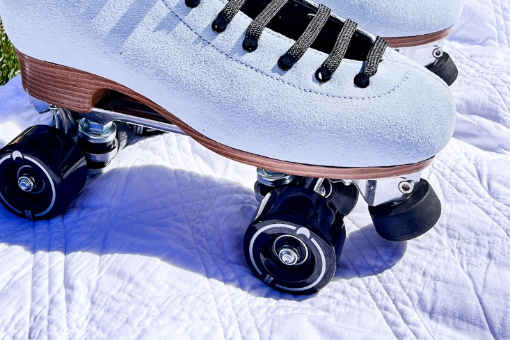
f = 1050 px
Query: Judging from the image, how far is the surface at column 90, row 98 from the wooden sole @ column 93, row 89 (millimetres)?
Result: 6
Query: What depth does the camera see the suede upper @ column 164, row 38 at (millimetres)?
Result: 622
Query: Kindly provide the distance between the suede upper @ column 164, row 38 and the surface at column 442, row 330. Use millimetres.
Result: 229
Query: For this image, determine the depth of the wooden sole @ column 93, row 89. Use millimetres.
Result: 651
